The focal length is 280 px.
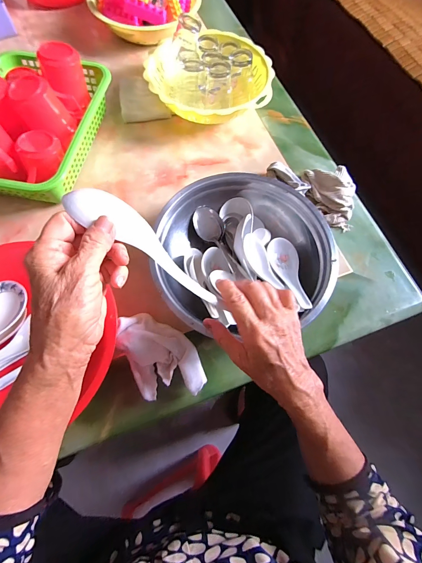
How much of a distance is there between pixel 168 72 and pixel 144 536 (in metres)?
0.795

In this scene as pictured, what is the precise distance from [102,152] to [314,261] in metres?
0.440

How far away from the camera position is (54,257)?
0.209 m

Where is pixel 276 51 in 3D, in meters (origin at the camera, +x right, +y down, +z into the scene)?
(0.268, -0.947, 1.100)

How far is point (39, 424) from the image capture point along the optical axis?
0.206 metres

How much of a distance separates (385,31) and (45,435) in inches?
47.42

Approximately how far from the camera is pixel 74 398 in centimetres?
23.1

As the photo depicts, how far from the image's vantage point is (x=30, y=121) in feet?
1.478

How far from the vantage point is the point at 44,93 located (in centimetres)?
41.6

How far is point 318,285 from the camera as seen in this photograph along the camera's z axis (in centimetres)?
39.3

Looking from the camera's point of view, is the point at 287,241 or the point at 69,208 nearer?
the point at 69,208

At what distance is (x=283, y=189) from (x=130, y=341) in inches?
12.72

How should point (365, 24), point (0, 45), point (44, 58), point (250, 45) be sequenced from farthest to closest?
point (365, 24)
point (0, 45)
point (250, 45)
point (44, 58)

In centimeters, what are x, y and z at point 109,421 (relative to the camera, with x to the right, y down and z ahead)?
(-13.6, 18.5, 37.7)

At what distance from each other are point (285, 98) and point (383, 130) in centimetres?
47.8

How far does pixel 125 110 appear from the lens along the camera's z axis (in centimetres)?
54.6

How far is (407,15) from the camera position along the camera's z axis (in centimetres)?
78.4

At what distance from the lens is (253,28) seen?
114.2 cm

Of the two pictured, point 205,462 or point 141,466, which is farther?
point 141,466

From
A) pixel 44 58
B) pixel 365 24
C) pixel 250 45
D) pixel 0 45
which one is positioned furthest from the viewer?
pixel 365 24

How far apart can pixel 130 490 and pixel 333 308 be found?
72.1 cm

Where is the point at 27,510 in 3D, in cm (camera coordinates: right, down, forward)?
(-14.2, 17.6, 22.2)

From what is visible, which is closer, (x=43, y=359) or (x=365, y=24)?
(x=43, y=359)
